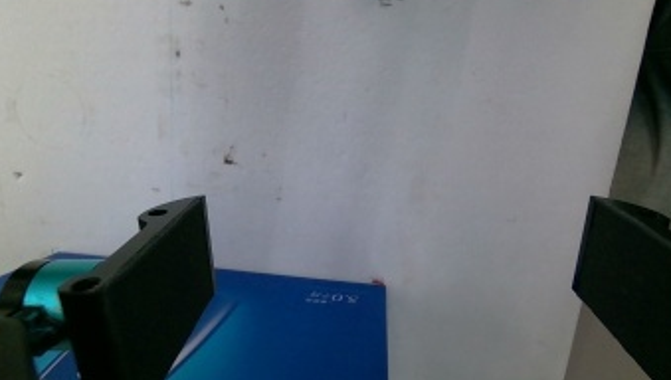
[request] Range to the spot at (521, 202)?
Options: 28.8 cm | 63.1 cm | 42.7 cm | 19.5 cm
[reply] 28.8 cm
[request] The spot at (260, 337) — depth?
Options: 34.9 cm | 23.0 cm
[reply] 23.0 cm
[request] What's the range from the camera to the spot at (321, 60)?
Options: 84.5 cm | 28.2 cm | 58.6 cm | 40.7 cm
[reply] 28.2 cm
[request] Can you measure the spot at (521, 202) to the spot at (321, 60)?
Options: 16.5 cm | 23.9 cm
[reply] 16.5 cm
[request] distance from camera to the spot at (501, 321)?
Options: 30.7 cm | 6.3 cm | 10.6 cm | 18.1 cm
[reply] 30.7 cm
[request] Estimate how far from the lens the spot at (606, 133) is.
Options: 16.1 cm | 27.4 cm | 46.6 cm
[reply] 27.4 cm
[request] Distance of the spot at (361, 76) from the lens?
Options: 28.2 cm | 82.6 cm | 57.7 cm | 40.4 cm
[reply] 28.2 cm
[request] So how far away from us is the spot at (274, 293) in this picture?
Options: 20.1 cm | 39.5 cm | 28.2 cm
[reply] 28.2 cm
